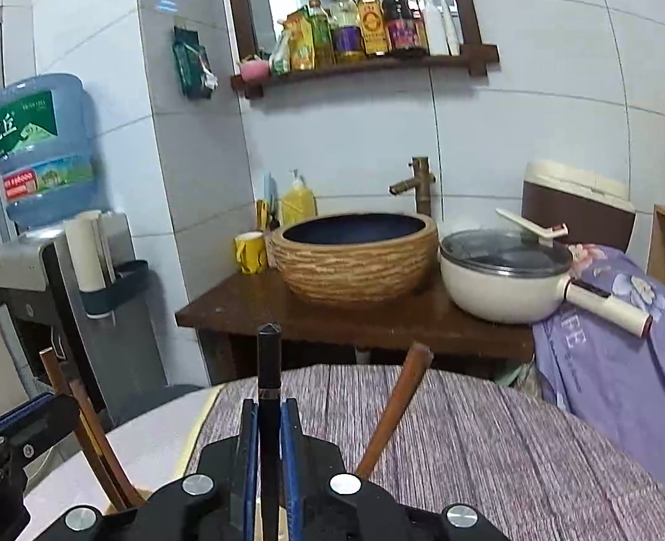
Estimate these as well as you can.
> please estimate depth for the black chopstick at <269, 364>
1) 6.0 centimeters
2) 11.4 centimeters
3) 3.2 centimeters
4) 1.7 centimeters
2)
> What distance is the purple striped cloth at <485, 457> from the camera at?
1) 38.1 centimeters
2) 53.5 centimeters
1)
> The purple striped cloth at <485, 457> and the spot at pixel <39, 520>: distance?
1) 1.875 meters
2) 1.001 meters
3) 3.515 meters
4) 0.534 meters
4)
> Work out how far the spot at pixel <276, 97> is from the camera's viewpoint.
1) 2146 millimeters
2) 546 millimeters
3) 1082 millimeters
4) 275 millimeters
3)
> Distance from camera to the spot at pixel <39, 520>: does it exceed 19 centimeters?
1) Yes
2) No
1)
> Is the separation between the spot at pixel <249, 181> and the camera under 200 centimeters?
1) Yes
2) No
1)
